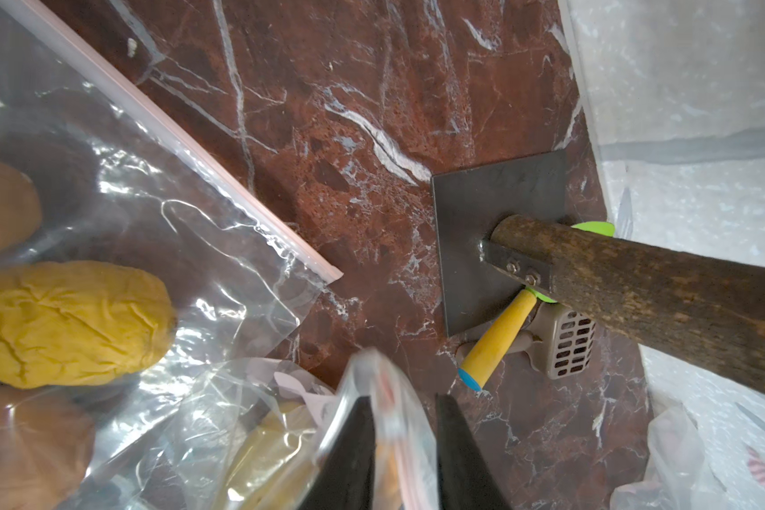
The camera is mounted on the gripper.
[request] How far away from the fingertips is the yellow potato at 76,321? In cm, please. Answer in a sentence.
[reply] That's about 15.9 centimeters.
